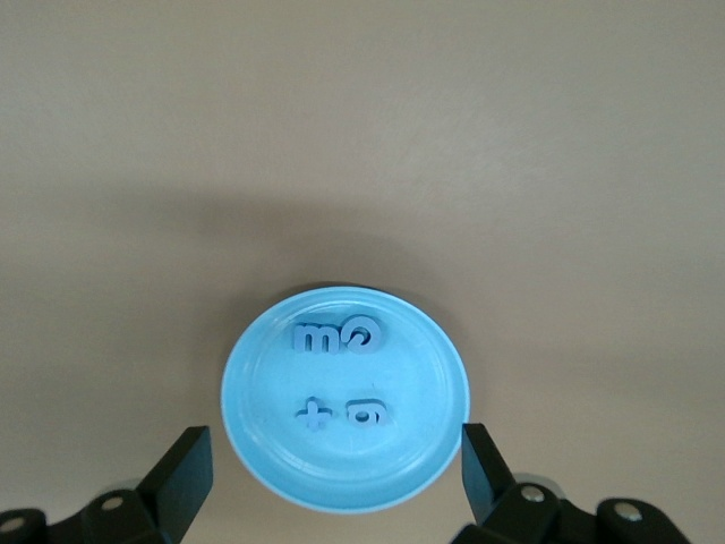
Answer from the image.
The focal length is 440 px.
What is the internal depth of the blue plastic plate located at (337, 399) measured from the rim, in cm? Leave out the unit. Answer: 2
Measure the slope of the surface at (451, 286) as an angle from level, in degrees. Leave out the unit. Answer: 0
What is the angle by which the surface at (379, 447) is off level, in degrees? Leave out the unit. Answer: 10
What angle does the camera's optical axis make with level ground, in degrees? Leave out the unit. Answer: 78
